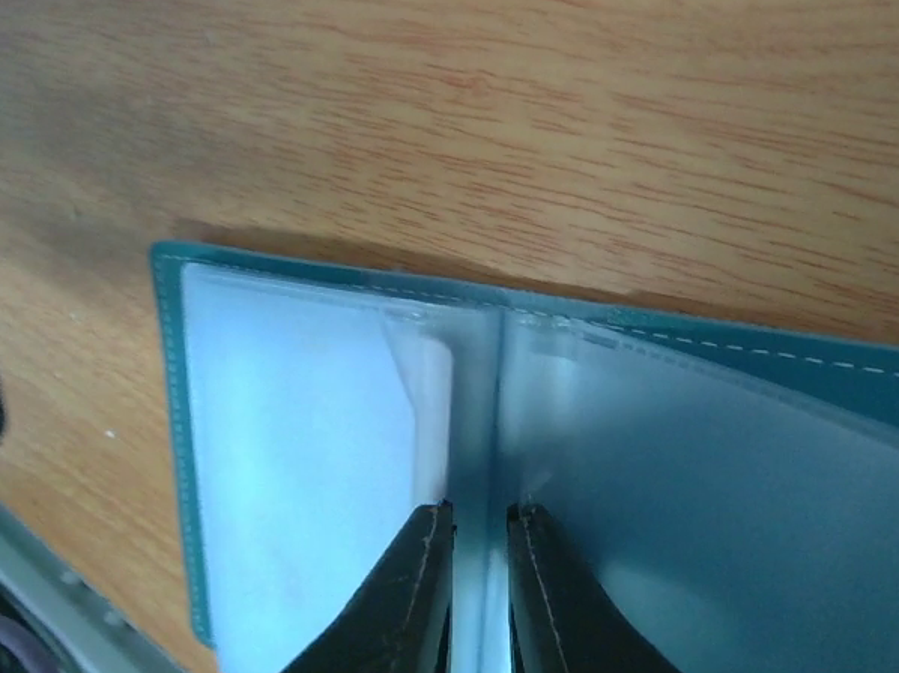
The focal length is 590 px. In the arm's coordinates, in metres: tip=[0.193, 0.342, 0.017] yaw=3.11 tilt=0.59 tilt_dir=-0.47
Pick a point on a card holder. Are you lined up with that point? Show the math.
Card holder: at (753, 505)
Spot straight below the gripper: (480, 537)
Gap right in the picture ≈ 0.039 m
Gap up in the picture ≈ 0.015 m
Picture right, in the arm's axes = (cos(yaw), sin(yaw)) = (cos(3.11), sin(3.11)) = (-1.000, 0.032)
Picture up, in the arm's axes = (-sin(yaw), cos(yaw)) = (-0.032, -1.000)
Move = gap right × picture right + gap up × picture up = 0.039 × (-1.000, 0.032) + 0.015 × (-0.032, -1.000) = (-0.039, -0.014) m
New position = tip + move = (0.193, 0.342) + (-0.039, -0.014) = (0.154, 0.328) m
Distance to move = √((-0.039)² + (-0.014)²) = 0.041 m
Lined up (within 0.02 m)? 0.041 ≥ 0.02, so no
